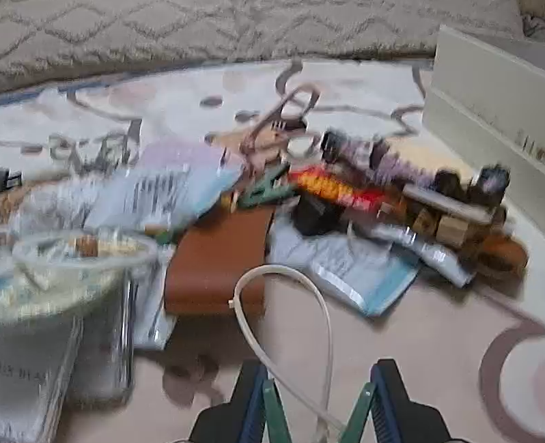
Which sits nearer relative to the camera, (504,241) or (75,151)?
(504,241)

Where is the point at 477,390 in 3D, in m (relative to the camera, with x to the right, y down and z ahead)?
(0.098, 0.080, 0.173)

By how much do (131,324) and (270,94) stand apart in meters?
0.344

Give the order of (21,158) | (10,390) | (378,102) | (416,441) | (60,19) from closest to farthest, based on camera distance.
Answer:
(416,441) → (10,390) → (21,158) → (378,102) → (60,19)

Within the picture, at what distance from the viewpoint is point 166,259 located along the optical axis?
0.222m

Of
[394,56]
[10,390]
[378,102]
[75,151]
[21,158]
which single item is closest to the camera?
[10,390]

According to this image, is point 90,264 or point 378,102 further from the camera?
point 378,102

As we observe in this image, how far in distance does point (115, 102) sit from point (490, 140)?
404 millimetres

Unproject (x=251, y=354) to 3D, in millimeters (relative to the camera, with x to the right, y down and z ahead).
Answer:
(-11, 63, 194)

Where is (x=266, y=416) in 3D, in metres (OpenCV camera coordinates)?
(-0.003, 0.054, 0.107)

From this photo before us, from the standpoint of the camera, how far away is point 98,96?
1.526ft

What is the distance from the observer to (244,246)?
0.698 feet

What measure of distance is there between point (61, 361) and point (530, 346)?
0.238m

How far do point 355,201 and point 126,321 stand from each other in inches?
6.18

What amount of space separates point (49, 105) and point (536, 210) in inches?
20.75

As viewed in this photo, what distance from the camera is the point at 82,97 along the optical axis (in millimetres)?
460

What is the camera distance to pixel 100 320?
183 mm

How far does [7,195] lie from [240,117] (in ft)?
0.788

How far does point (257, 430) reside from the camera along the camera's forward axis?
3.79 inches

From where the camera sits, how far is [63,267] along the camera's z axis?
6.83 inches

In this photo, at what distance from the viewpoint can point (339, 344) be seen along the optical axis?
0.200m

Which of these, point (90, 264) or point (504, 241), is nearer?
point (90, 264)

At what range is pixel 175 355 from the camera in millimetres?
193
